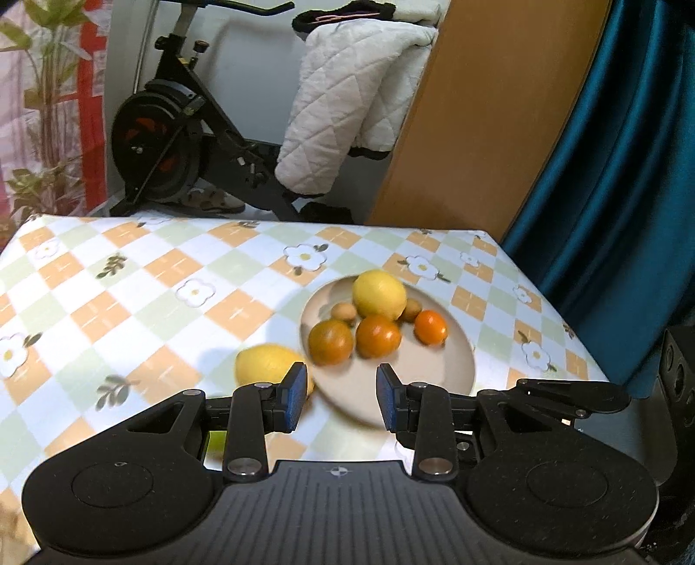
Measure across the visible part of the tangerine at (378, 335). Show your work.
Real size ~ 4.2 cm
Edges: (375, 314), (381, 356)
Size in the image = sqrt((381 - 375)**2 + (356 - 314)**2) = 42 px
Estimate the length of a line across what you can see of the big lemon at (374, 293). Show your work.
Real size ~ 5.9 cm
Edges: (352, 291), (406, 297)
Size in the image = sqrt((406 - 352)**2 + (297 - 291)**2) = 54 px
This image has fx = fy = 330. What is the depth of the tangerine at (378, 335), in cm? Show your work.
Depth = focal length * real size / size in the image = 330 * 4.2 / 42 = 33.0 cm
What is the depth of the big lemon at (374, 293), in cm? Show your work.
Depth = focal length * real size / size in the image = 330 * 5.9 / 54 = 36.1 cm
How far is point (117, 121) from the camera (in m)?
0.910
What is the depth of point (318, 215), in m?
1.276
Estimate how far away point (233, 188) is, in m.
1.086
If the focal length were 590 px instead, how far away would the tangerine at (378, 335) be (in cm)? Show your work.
Depth = focal length * real size / size in the image = 590 * 4.2 / 42 = 59.0 cm
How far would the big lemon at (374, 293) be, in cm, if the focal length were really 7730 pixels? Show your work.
Depth = focal length * real size / size in the image = 7730 * 5.9 / 54 = 844.6 cm
